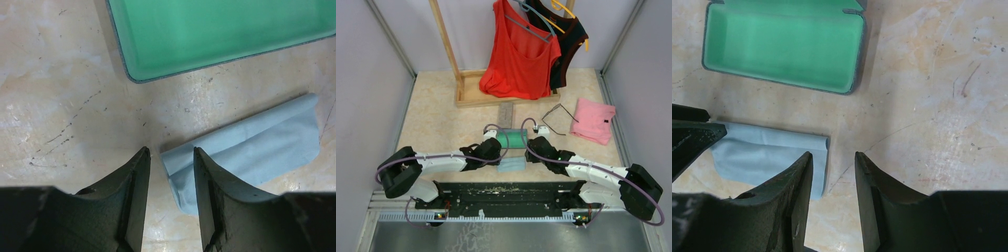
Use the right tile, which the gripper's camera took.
### need to line the fingers up with the folded light blue cloth @ [769, 155], which way, left or right?
Should be left.

### Give me the depth of the folded light blue cloth @ [769, 155]. No need to be exact.
Roughly 8 in.

